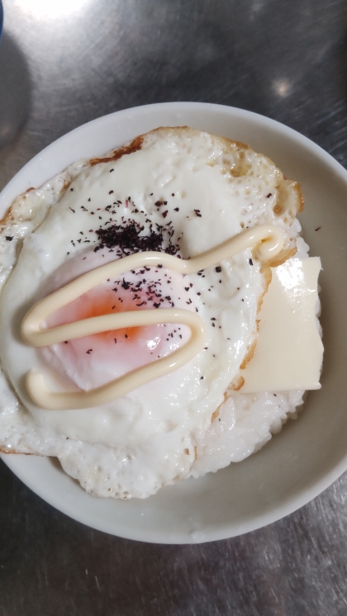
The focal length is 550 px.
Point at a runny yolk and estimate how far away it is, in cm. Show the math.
Location: (100, 308)
Edges: (52, 315), (152, 307)
Apparent span = sqrt((152 - 52)^2 + (315 - 307)^2) = 100 px
Actual span ≈ 3.3 cm
Depth = focal length * actual span / apparent span = 550 * 3.3 / 100 = 18.1 cm
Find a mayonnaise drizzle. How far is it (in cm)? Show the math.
Location: (130, 319)
Edges: (26, 381), (277, 229)
Apparent span = sqrt((277 - 26)^2 + (381 - 229)^2) = 293 px
Actual span ≈ 9.5 cm
Depth = focal length * actual span / apparent span = 550 * 9.5 / 293 = 17.8 cm
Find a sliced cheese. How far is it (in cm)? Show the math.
Location: (287, 331)
Edges: (276, 390), (301, 260)
Apparent span = sqrt((301 - 276)^2 + (390 - 260)^2) = 132 px
Actual span ≈ 5.1 cm
Depth = focal length * actual span / apparent span = 550 * 5.1 / 132 = 21.2 cm
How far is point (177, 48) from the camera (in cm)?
26.8
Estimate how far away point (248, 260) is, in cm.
19.3
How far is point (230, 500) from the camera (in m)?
0.204
